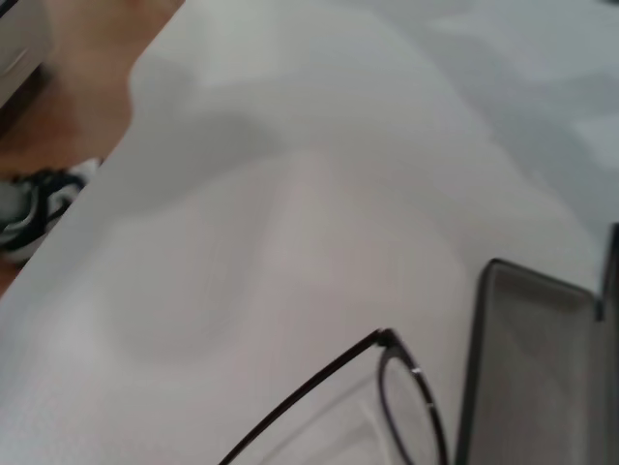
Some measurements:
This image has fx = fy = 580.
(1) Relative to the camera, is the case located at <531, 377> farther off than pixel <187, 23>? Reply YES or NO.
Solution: NO.
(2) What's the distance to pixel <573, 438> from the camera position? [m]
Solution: 0.32 metres.
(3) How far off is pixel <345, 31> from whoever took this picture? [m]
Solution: 0.46 metres.
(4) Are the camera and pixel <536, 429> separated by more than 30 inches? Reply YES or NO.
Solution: NO.
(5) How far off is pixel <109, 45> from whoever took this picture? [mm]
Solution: 1536 millimetres.
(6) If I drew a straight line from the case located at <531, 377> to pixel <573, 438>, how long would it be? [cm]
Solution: 4 centimetres.
